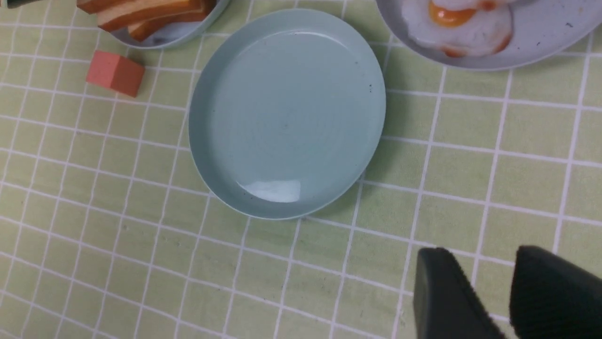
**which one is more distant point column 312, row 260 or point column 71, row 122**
Point column 71, row 122

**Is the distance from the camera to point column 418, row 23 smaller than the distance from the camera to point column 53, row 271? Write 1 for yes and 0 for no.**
1

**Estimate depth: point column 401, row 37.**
0.343 m

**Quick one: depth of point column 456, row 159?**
0.328 m

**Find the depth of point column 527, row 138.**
0.312 m

